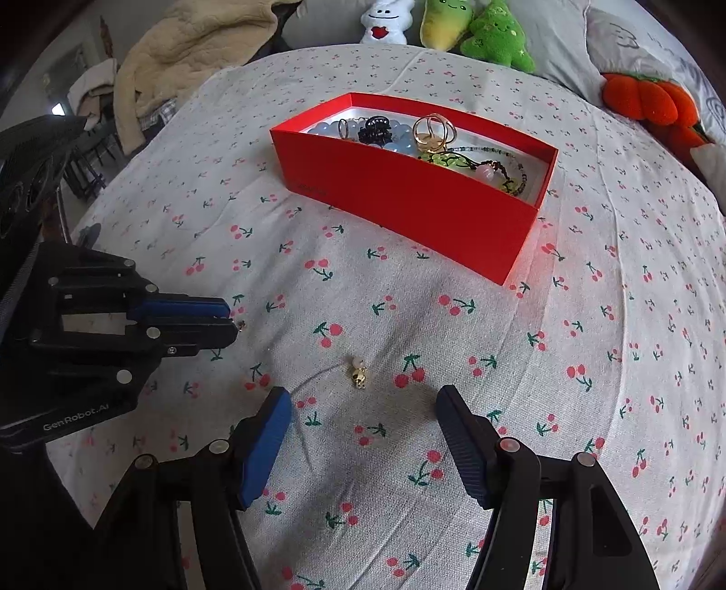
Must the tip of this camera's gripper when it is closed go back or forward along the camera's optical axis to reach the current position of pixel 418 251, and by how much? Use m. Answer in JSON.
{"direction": "forward", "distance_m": 0.027}

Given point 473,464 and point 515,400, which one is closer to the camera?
point 473,464

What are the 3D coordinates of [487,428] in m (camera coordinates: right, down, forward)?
(0.041, 0.036, 0.082)

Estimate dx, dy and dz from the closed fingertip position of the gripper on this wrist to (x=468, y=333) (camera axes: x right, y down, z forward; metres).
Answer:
(0.050, -0.030, 0.001)

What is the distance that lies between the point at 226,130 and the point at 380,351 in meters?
0.356

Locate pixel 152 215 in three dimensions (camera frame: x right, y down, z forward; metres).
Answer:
(-0.212, -0.104, 0.206)

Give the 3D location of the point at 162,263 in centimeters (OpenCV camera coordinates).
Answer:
(-15.6, -4.3, 17.1)

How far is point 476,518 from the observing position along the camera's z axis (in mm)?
87

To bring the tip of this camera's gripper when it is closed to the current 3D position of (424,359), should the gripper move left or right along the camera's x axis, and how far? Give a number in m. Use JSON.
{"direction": "right", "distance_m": 0.027}

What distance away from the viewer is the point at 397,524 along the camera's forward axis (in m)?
0.088

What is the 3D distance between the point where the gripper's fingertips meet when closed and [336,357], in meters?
0.024

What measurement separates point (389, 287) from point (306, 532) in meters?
0.126

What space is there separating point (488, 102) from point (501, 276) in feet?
0.921

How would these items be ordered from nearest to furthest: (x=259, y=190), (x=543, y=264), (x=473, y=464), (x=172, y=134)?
(x=473, y=464)
(x=543, y=264)
(x=259, y=190)
(x=172, y=134)

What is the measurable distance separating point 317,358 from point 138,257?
0.198m

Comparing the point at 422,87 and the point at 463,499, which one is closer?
the point at 463,499

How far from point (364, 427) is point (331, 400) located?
0.020 metres

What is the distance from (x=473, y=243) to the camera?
0.441ft

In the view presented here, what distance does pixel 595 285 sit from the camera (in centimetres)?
13.7

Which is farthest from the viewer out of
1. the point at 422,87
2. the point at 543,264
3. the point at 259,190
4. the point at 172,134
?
the point at 172,134

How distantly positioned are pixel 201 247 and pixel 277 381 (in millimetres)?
124

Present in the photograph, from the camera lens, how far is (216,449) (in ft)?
0.232

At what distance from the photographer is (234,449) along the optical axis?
0.238 feet

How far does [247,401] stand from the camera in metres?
0.120

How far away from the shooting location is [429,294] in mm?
143

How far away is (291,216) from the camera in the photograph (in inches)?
7.20
